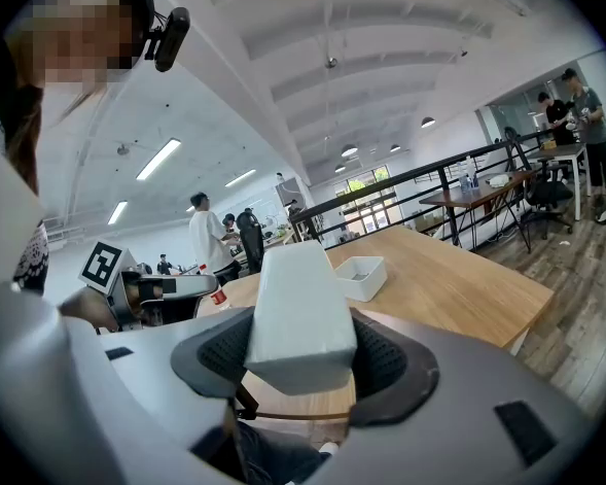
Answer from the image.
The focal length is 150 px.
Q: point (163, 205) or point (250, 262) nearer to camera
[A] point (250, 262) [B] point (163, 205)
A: A
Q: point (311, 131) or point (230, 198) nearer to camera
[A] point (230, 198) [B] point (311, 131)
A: B
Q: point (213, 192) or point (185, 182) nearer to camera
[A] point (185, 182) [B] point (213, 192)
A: A
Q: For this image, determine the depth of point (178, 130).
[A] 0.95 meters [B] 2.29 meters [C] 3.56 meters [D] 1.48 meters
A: B
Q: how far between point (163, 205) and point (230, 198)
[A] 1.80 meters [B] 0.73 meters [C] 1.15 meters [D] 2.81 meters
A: D
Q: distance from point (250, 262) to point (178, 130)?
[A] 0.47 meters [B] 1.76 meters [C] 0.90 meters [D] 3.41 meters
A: D
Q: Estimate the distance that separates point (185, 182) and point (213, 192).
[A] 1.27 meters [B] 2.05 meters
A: A
